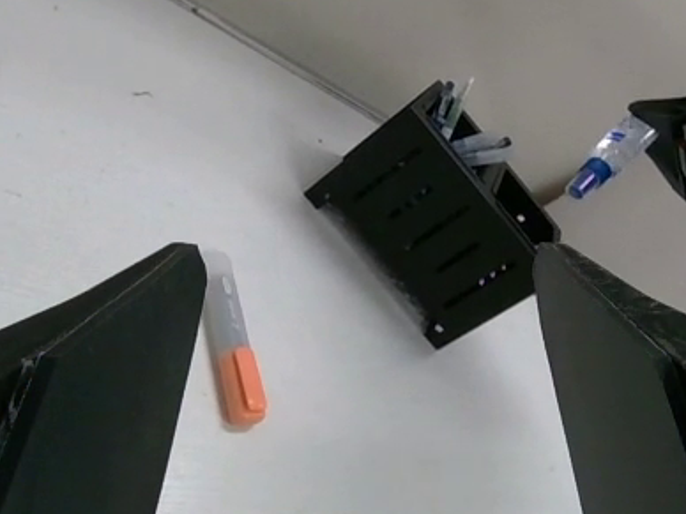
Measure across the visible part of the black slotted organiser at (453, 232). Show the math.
Physical size ≈ 18.5 cm
Edges: (370, 137), (511, 304)
Size in the image = √((511 − 370)² + (304 − 137)²) = 219 px
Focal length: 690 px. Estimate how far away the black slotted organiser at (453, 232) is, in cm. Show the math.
Depth = focal length × physical size / size in the image = 690 × 18.5 / 219 = 58.3 cm
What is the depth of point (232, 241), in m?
0.50
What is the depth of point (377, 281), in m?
0.61
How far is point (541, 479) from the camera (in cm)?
62.6
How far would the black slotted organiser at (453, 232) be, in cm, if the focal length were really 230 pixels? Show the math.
Depth = focal length × physical size / size in the image = 230 × 18.5 / 219 = 19.4 cm
